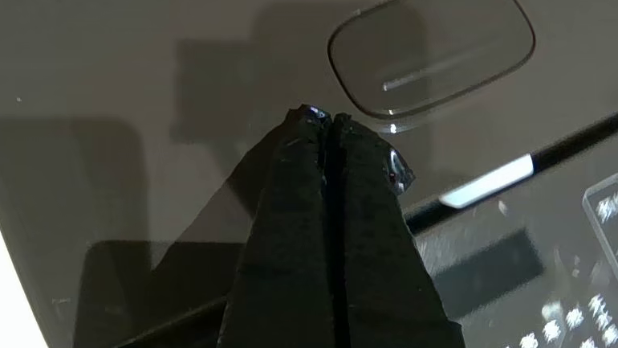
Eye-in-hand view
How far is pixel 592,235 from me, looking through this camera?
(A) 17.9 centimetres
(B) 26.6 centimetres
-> A
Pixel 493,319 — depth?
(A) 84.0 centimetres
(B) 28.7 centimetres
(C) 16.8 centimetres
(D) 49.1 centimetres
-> C
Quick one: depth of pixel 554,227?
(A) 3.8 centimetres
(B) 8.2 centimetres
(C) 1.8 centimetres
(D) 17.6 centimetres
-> D
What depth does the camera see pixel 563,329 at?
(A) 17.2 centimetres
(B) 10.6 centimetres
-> A
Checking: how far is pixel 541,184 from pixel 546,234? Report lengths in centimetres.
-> 1.6 centimetres
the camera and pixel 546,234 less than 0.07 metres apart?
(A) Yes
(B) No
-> B
